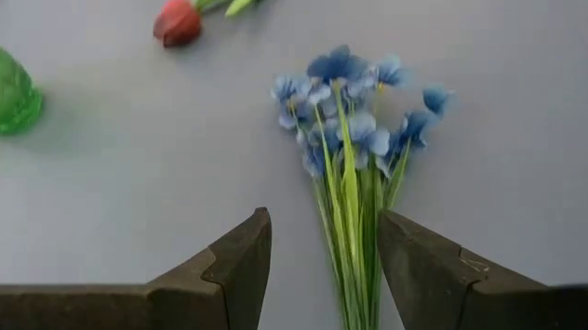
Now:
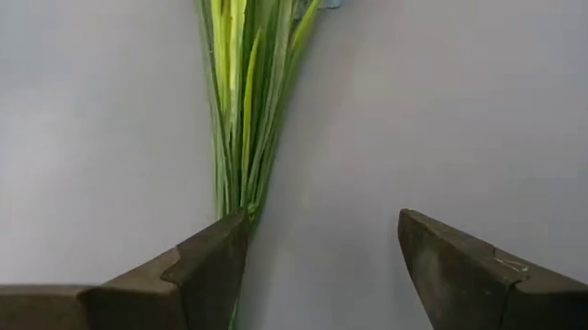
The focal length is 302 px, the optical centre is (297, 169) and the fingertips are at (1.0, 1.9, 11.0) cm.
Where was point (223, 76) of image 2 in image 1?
[344, 246]
